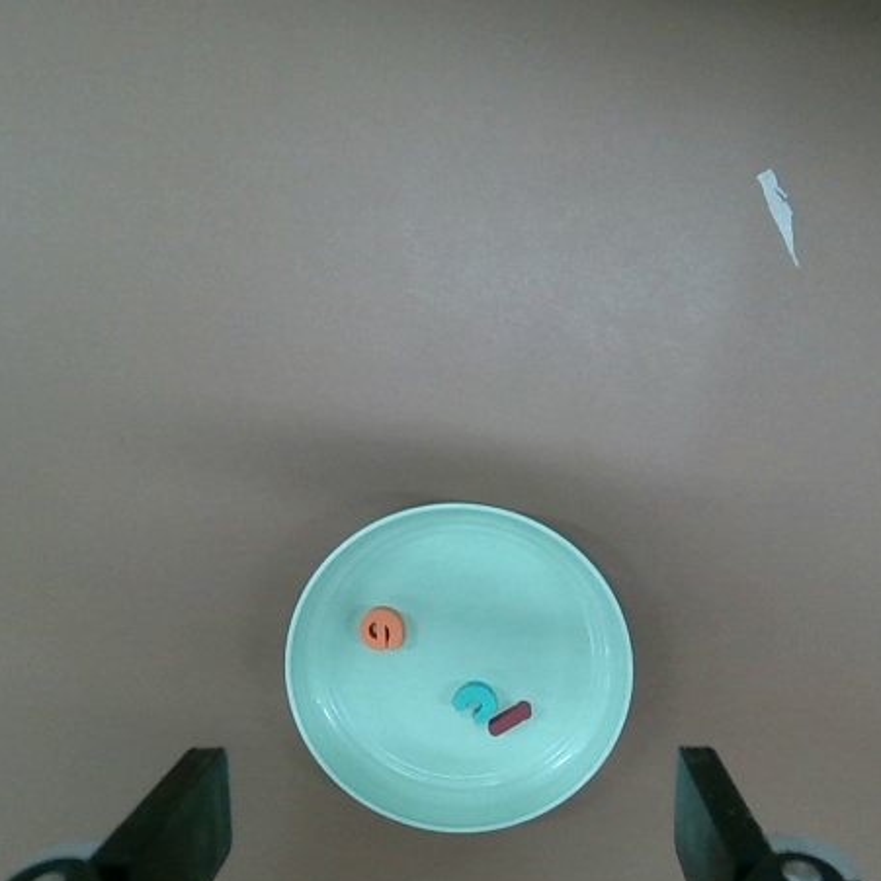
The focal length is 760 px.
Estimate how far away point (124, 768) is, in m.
0.468
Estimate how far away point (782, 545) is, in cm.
44.4
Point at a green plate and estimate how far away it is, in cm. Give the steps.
Pixel: (503, 604)
Edge pixels: (286, 668), (631, 668)
Span in pixels = 631 - 286 = 345 px
Physical span ≈ 19.7 cm
Distance from the camera = focal length · physical span / span in pixels = 760 · 19.7 / 345 = 43.4 cm
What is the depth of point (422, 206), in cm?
41.7
